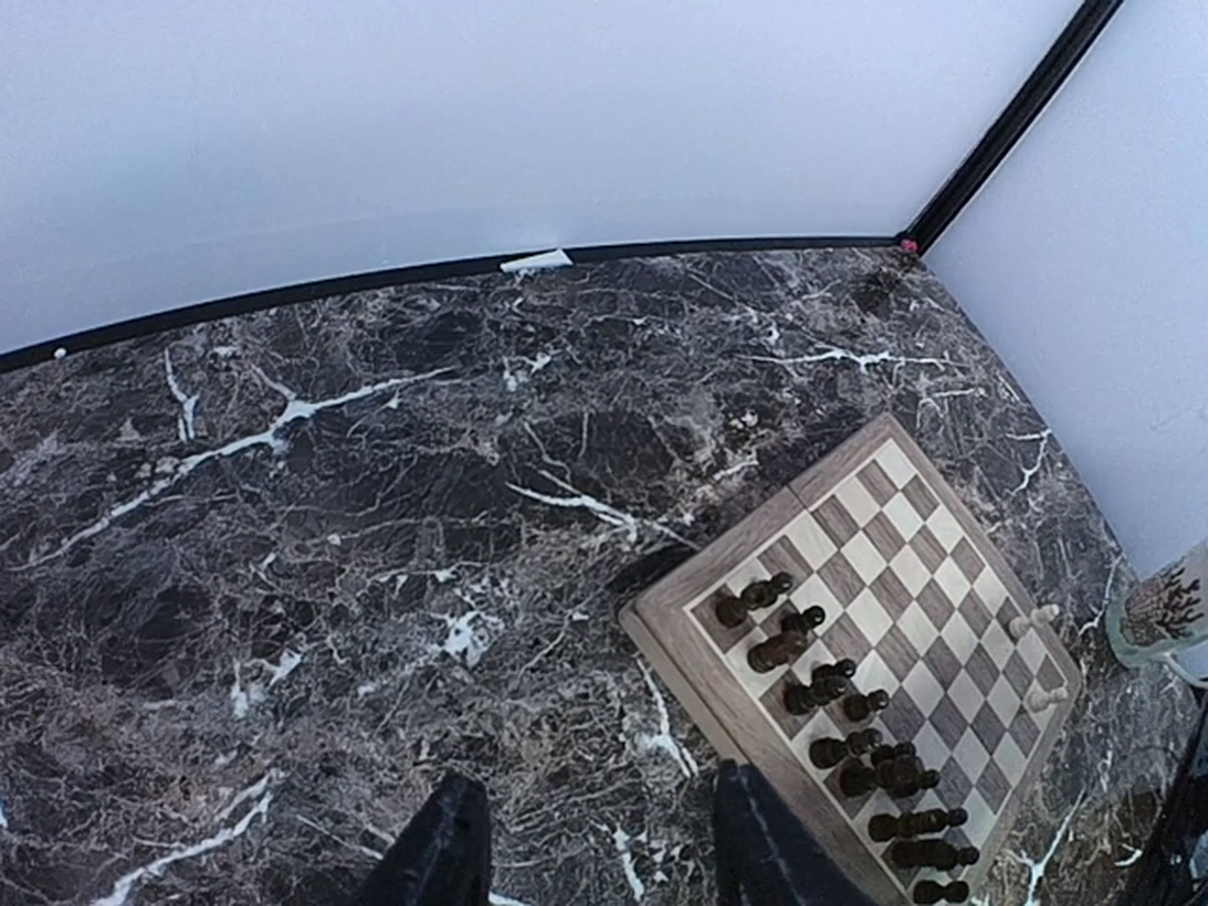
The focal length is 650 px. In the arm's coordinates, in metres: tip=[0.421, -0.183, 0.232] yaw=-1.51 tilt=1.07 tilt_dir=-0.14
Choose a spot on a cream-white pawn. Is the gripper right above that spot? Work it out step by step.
Cream-white pawn: pixel (1042, 614)
Going straight down, the gripper lands at: (445, 831)
Gap right in the picture ≈ 0.392 m
Gap up in the picture ≈ 0.112 m
Picture right, in the arm's axes = (cos(yaw), sin(yaw)) = (cos(-1.51), sin(-1.51)) = (0.061, -0.998)
Picture up, in the arm's axes = (-sin(yaw), cos(yaw)) = (0.998, 0.061)
Move = gap right * picture right + gap up * picture up = 0.392 * (0.061, -0.998) + 0.112 * (0.998, 0.061) = (0.136, -0.384) m
New position = tip + move = (0.421, -0.183) + (0.136, -0.384) = (0.557, -0.567) m
Length of the move = sqrt(0.136^2 + (-0.384)^2) = 0.407 m
Lined up (within 0.02 m)? 0.407 >= 0.02, so no
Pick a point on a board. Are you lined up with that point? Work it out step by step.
Board: pixel (878, 546)
Going straight down, the gripper lands at: (445, 831)
Gap right in the picture ≈ 0.266 m
Gap up in the picture ≈ 0.172 m
Picture right, in the arm's axes = (cos(yaw), sin(yaw)) = (cos(-1.51), sin(-1.51)) = (0.061, -0.998)
Picture up, in the arm's axes = (-sin(yaw), cos(yaw)) = (0.998, 0.061)
Move = gap right * picture right + gap up * picture up = 0.266 * (0.061, -0.998) + 0.172 * (0.998, 0.061) = (0.188, -0.255) m
New position = tip + move = (0.421, -0.183) + (0.188, -0.255) = (0.609, -0.438) m
Length of the move = sqrt(0.188^2 + (-0.255)^2) = 0.317 m
Lined up (within 0.02 m)? 0.317 >= 0.02, so no
